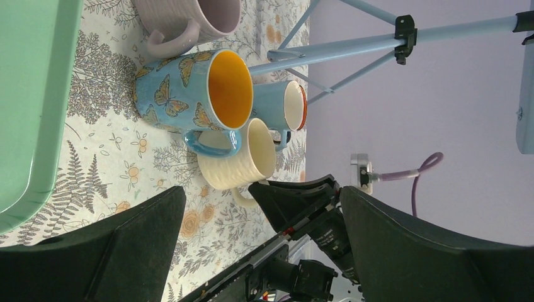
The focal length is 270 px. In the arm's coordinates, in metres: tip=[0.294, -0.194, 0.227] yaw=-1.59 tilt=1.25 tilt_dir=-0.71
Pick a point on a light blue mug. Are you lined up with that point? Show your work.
Light blue mug: at (279, 107)
Where the gripper would land if lowered straight down: (60, 167)
Gap right in the image ≈ 0.250 m
Gap up in the image ≈ 0.076 m
Image right, in the arm's axes = (cos(yaw), sin(yaw)) = (cos(-1.59), sin(-1.59)) = (-0.019, -1.000)
Image up, in the arm's axes = (-sin(yaw), cos(yaw)) = (1.000, -0.019)
Move = gap right × image right + gap up × image up = 0.250 × (-0.019, -1.000) + 0.076 × (1.000, -0.019) = (0.071, -0.251) m
Target = tip + move = (0.294, -0.194) + (0.071, -0.251) = (0.365, -0.445) m
Length of the move = √(0.071² + (-0.251)²) = 0.261 m
Lined up (within 0.02 m)? 0.261 ≥ 0.02, so no
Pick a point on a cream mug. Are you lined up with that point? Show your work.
Cream mug: at (230, 172)
Where the gripper would land if lowered straight down: (60, 167)
Gap right in the image ≈ 0.179 m
Gap up in the image ≈ -0.020 m
Image right, in the arm's axes = (cos(yaw), sin(yaw)) = (cos(-1.59), sin(-1.59)) = (-0.019, -1.000)
Image up, in the arm's axes = (-sin(yaw), cos(yaw)) = (1.000, -0.019)
Move = gap right × image right + gap up × image up = 0.179 × (-0.019, -1.000) + (-0.020) × (1.000, -0.019) = (-0.023, -0.179) m
Target = tip + move = (0.294, -0.194) + (-0.023, -0.179) = (0.271, -0.373) m
Length of the move = √((-0.023)² + (-0.179)²) = 0.180 m
Lined up (within 0.02 m)? 0.180 ≥ 0.02, so no
